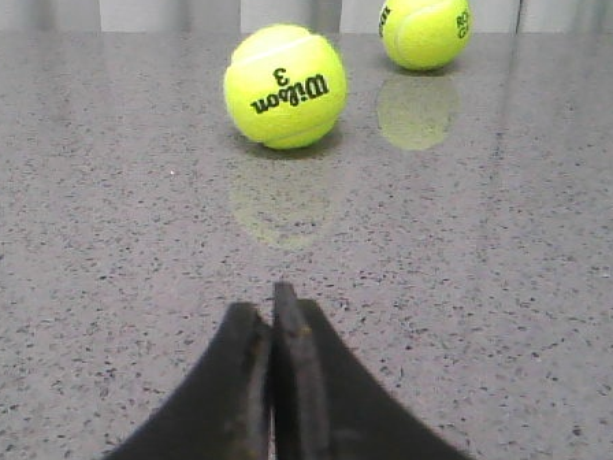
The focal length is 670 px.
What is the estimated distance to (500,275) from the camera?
0.28m

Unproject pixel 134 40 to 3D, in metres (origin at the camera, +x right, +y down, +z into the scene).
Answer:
(-0.166, -0.183, 0.634)

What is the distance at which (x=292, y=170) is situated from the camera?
0.37 meters

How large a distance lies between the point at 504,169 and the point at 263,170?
0.13 metres

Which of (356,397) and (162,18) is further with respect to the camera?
(162,18)

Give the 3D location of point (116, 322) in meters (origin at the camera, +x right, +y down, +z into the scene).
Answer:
(-0.070, 0.034, 0.249)

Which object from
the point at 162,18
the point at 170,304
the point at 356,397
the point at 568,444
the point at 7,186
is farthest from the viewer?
the point at 162,18

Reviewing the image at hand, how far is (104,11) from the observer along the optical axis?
2.056 feet

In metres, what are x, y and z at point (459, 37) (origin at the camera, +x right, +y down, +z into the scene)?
(0.112, -0.142, 0.495)

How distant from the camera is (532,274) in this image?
0.909ft

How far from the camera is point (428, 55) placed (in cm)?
49.7

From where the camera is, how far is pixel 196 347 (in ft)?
0.78

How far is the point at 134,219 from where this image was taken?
32.0 cm

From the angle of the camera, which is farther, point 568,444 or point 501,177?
point 501,177

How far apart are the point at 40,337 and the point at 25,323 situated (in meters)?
0.01

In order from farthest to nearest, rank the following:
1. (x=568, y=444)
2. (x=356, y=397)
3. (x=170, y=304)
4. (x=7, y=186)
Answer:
(x=7, y=186)
(x=170, y=304)
(x=568, y=444)
(x=356, y=397)

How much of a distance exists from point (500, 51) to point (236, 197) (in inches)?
13.41

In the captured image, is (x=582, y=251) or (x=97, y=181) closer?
(x=582, y=251)

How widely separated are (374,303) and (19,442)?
13.1 centimetres

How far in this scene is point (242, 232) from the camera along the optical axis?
309mm

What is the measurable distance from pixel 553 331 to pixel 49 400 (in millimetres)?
172

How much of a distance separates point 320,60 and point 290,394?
0.28 metres

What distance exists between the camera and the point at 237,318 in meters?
0.11
